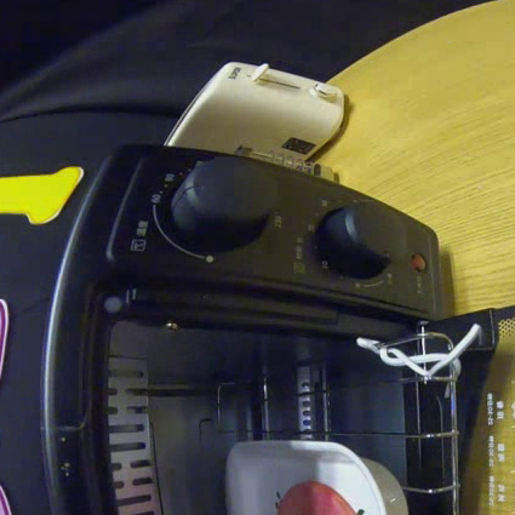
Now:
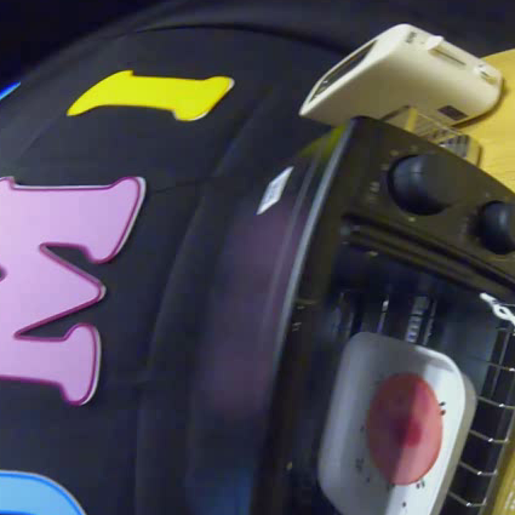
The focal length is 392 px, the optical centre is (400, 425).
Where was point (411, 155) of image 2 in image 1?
[189, 172]
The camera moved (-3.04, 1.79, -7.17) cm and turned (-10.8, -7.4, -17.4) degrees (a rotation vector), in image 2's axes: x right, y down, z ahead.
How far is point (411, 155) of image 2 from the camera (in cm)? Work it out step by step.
In image 1: (189, 172)
Lens distortion: too large to triangulate
Depth ≈ 15.6 cm
